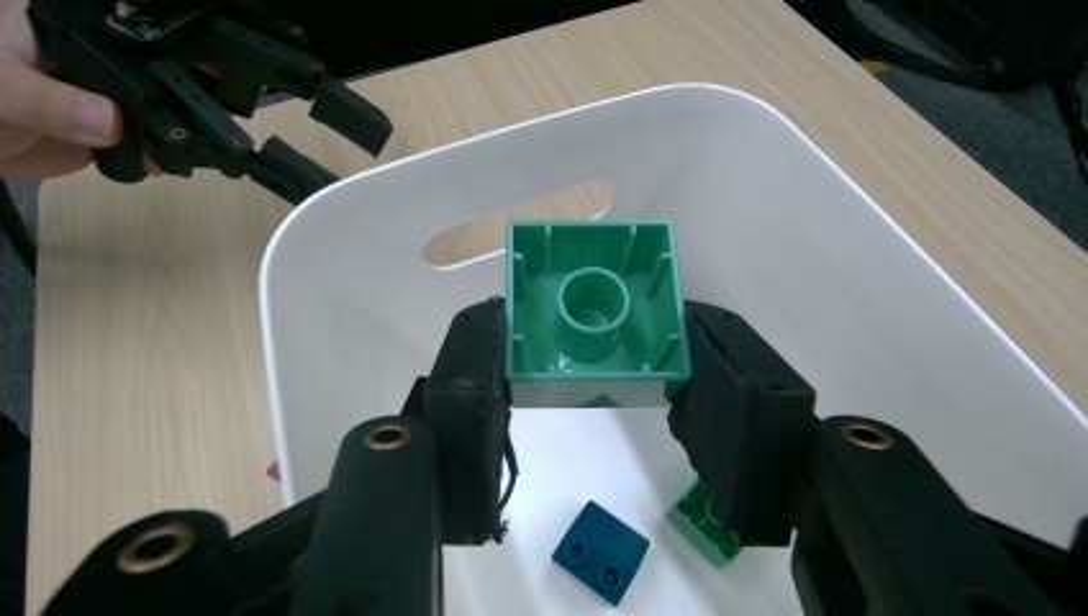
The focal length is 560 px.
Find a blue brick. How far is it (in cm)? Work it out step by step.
Pixel: (599, 547)
Endpoints: (568, 528), (635, 576)
Apparent span = sqrt((635 - 568)**2 + (576 - 528)**2) = 82 px
True span ~ 3.2 cm
Distance = focal length * true span / apparent span = 560 * 3.2 / 82 = 21.9 cm
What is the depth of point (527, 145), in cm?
19.4
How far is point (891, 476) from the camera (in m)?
0.06
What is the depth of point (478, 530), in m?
0.08
